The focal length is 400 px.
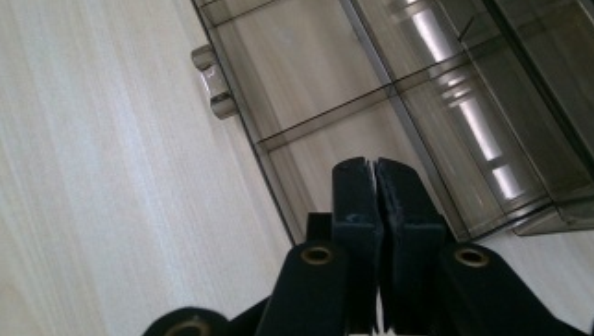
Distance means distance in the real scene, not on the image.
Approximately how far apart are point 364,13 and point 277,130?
7.4 cm

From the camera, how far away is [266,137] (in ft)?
0.633

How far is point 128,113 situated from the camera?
0.202 metres

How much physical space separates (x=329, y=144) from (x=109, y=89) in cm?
11.2

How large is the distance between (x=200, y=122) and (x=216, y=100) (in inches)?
0.90

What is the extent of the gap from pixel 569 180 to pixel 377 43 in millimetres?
109

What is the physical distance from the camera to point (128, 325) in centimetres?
18.3

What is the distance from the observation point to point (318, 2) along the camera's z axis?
203 millimetres

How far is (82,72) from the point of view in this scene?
0.208 m

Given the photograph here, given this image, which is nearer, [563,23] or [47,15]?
[563,23]

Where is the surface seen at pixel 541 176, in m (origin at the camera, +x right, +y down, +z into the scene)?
(0.091, 0.003, 0.142)

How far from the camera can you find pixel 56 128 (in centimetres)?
20.3

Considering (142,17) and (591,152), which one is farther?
(142,17)

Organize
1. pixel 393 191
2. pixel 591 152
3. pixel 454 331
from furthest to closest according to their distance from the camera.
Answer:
pixel 591 152, pixel 393 191, pixel 454 331

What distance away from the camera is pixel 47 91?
0.207 meters

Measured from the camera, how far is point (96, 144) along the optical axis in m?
0.200

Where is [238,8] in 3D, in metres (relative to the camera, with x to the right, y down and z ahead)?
(-0.029, -0.082, 0.206)

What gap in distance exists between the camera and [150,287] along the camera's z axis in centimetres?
18.6

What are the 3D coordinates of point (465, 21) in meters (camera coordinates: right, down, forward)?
(0.064, -0.056, 0.146)

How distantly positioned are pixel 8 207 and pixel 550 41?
232 mm

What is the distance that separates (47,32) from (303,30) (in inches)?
5.17

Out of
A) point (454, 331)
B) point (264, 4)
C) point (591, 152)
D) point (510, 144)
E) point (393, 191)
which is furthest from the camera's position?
point (264, 4)
